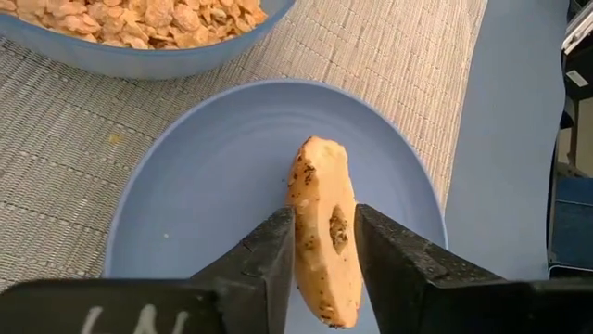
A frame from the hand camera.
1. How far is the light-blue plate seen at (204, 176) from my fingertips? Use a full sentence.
The light-blue plate seen at (204, 176) sits 83 millimeters from the gripper's fingertips.
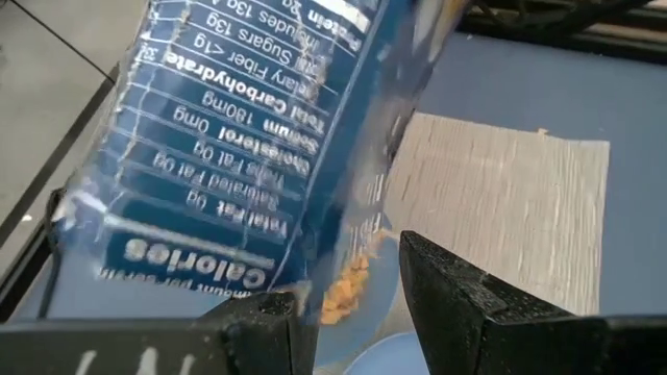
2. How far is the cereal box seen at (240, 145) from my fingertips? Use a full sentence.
The cereal box seen at (240, 145) sits 56 millimeters from the gripper's fingertips.
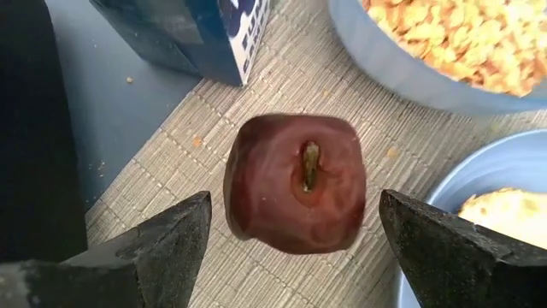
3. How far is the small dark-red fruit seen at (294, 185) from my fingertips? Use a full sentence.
The small dark-red fruit seen at (294, 185) sits 9 millimeters from the gripper's fingertips.
